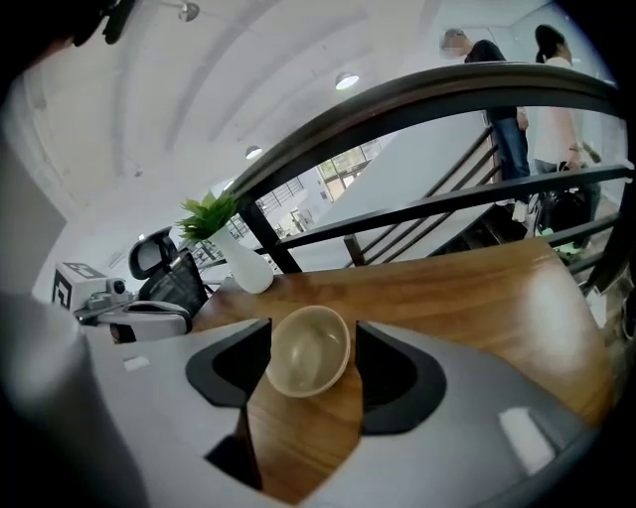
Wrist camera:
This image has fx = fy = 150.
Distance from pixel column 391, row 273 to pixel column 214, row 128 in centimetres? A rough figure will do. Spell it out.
Five hundred fifty-seven centimetres

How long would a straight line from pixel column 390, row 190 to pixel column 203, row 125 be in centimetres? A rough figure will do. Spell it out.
Four hundred eighty-eight centimetres

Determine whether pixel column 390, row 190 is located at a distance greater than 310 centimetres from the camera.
No

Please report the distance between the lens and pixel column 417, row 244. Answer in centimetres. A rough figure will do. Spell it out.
One hundred seventy-four centimetres

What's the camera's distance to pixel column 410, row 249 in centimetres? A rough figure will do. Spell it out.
One hundred eighty-three centimetres

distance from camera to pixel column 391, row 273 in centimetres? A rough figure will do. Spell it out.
Twenty-six centimetres

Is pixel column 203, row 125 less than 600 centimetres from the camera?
Yes

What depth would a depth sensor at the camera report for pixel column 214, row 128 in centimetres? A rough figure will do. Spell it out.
Three hundred twenty-two centimetres

